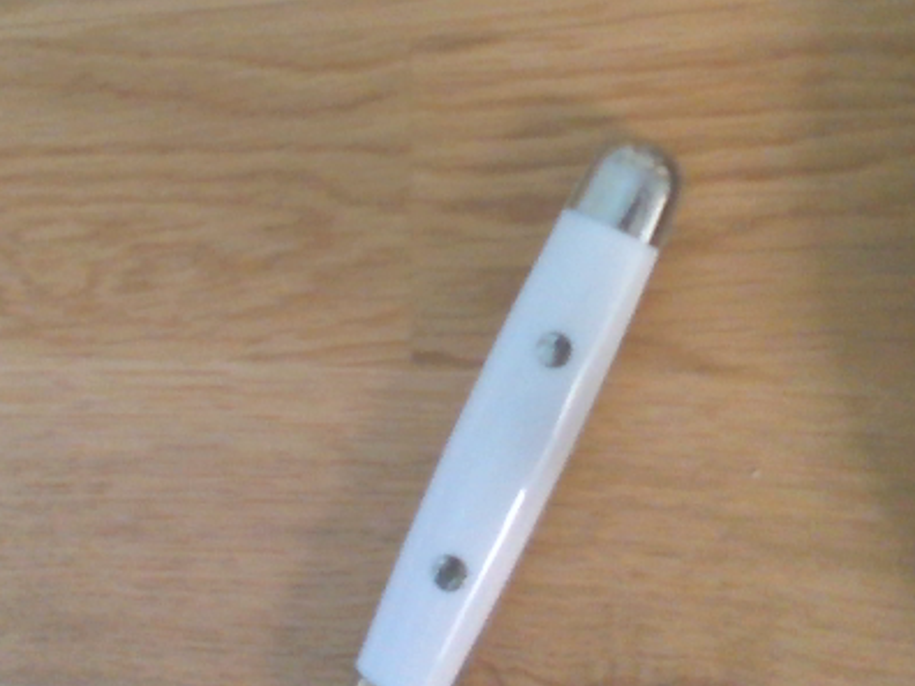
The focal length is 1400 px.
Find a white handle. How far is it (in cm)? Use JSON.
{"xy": [511, 451], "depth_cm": 19.1}
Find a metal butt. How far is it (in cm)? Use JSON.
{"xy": [631, 190], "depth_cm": 19.3}
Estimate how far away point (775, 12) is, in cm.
20.3
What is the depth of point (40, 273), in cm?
21.6
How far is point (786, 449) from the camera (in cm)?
19.9
